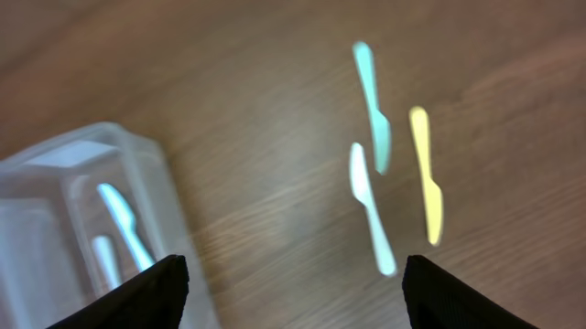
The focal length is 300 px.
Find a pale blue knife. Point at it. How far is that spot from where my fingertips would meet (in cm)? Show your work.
Where the fingertips would meet: at (289, 272), depth: about 9.5 cm
Pale blue knife: at (363, 54), depth: about 39.8 cm
Forward = object depth - fingertip depth = 39.8 - 9.5 = 30.3 cm
Right of the fingertips: about 9.8 cm
Down from the fingertips: about -18.2 cm
Straight-line distance = sqrt(forward^2 + right^2 + down^2) = sqrt(30.3^2 + 9.8^2 + (-18.2)^2) = 36.7 cm
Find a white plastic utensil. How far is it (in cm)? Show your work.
Pixel: (359, 170)
Opposite edges: (351, 148), (387, 275)
Size in pixels = sqrt((387 - 351)^2 + (275 - 148)^2) = 132 px
True size: about 17.2 cm
Distance = focal length * true size / size in pixels = 300 * 17.2 / 132 = 39.1 cm
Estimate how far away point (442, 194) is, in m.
0.38
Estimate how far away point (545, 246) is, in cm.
36.3
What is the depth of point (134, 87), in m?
0.44
